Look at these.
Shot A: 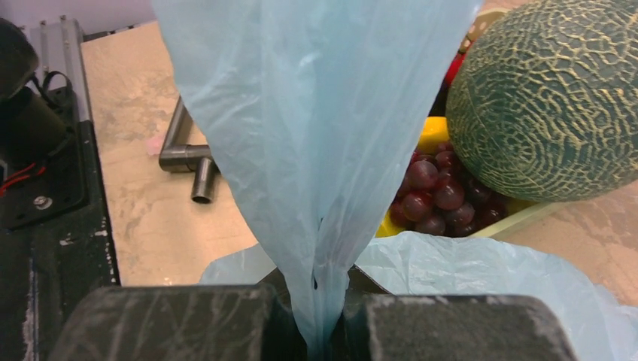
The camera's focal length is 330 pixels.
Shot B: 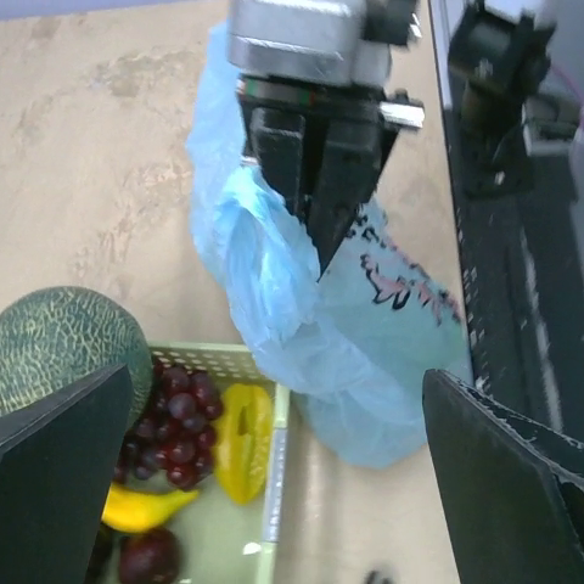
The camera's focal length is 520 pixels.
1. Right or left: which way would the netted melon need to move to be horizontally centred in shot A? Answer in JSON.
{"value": "left"}
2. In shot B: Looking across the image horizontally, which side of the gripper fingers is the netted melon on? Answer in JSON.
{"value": "left"}
